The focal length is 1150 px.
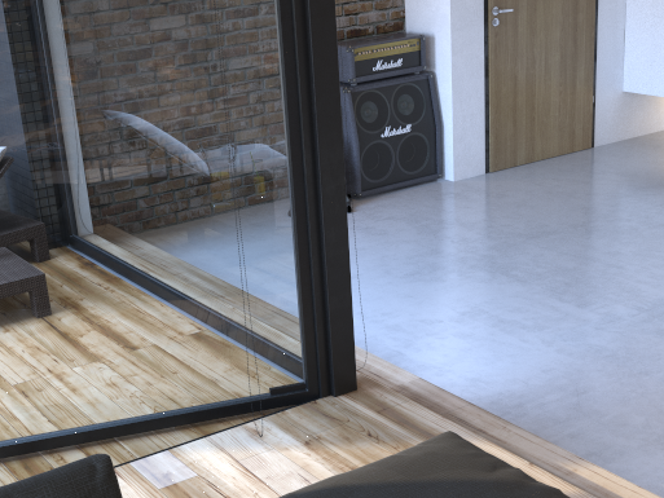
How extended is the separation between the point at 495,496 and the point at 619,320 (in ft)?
8.85

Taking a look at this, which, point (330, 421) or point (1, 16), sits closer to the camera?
point (1, 16)

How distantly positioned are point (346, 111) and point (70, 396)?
3771mm

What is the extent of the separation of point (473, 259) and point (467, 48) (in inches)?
75.1

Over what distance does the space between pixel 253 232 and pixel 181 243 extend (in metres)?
0.24

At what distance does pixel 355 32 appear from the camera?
750 cm

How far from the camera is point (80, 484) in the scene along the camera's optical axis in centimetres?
220

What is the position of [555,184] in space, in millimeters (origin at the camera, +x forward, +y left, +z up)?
(7408, -1424, 406)

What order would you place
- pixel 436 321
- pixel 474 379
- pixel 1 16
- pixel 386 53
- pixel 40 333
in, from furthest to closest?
1. pixel 386 53
2. pixel 436 321
3. pixel 474 379
4. pixel 40 333
5. pixel 1 16

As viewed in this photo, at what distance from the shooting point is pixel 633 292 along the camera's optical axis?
5.46 m

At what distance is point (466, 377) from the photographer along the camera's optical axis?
466cm

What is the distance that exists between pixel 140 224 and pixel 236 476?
877 millimetres

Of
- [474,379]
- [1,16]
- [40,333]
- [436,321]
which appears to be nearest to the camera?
[1,16]

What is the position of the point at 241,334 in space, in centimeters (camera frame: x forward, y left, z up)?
(395, 31, -30)

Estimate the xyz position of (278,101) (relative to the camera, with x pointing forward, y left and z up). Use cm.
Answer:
(377, 17, 47)

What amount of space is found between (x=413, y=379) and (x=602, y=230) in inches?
94.3

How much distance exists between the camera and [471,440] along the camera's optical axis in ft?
12.1

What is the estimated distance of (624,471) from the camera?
151 inches

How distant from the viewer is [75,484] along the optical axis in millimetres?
2195

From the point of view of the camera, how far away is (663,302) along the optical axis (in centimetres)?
532

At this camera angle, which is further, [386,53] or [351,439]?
[386,53]

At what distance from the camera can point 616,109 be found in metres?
8.33

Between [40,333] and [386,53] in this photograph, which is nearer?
[40,333]
